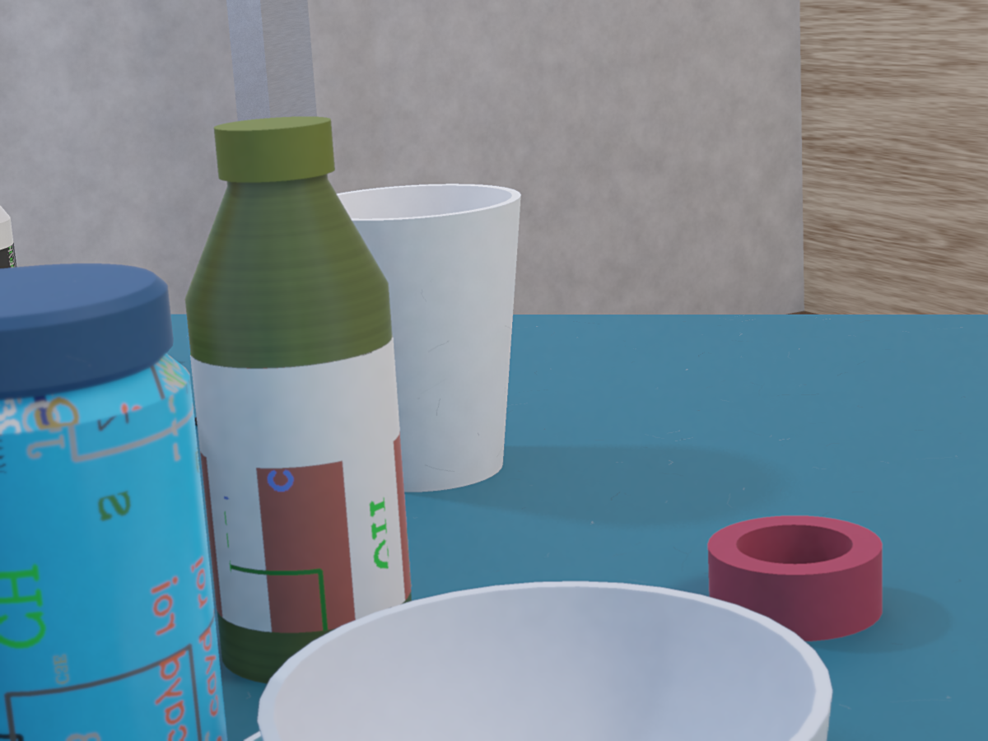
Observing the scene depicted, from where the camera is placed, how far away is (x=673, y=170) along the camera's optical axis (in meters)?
3.588

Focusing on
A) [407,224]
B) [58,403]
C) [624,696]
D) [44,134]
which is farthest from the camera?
[44,134]

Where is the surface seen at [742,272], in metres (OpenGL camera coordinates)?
(0.527, 0.209, -3.723)

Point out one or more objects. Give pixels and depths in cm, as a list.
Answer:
- cup [446, 320]: 59.3 cm

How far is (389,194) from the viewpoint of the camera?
651mm

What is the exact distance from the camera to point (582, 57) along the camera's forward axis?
11.258 feet

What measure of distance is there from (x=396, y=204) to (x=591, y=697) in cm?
29.7

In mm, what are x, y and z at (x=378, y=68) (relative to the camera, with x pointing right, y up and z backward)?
(-213, 555, -3221)

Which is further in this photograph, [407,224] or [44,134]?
[44,134]

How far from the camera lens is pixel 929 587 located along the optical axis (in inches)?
19.69

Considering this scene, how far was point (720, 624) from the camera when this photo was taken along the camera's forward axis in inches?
14.94

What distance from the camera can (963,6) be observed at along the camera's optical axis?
10.703 feet

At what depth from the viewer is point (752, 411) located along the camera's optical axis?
68.9cm

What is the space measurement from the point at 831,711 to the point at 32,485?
210mm

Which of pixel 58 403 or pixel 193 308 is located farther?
pixel 193 308

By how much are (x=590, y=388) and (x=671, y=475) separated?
128 millimetres

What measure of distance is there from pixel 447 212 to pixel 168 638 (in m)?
0.340

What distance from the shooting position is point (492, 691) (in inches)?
15.54
